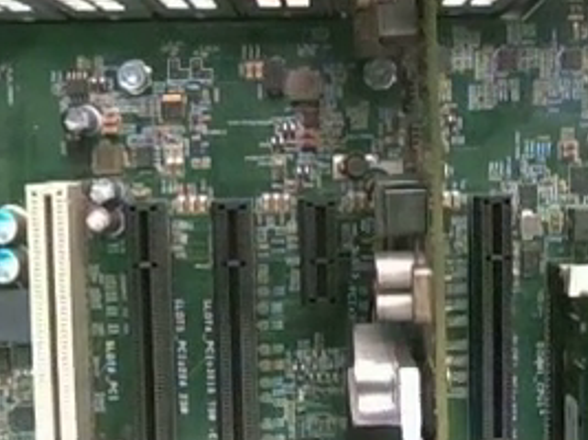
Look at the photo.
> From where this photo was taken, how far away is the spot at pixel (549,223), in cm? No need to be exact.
Somewhere near 21 centimeters.
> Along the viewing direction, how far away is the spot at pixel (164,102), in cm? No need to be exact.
The camera is 21 centimeters from the spot at pixel (164,102).
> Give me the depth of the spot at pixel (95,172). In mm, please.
I'd estimate 210 millimeters.
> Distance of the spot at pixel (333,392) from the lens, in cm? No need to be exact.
21 centimeters.
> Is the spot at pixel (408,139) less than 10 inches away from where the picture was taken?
yes
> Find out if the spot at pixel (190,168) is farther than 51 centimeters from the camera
no
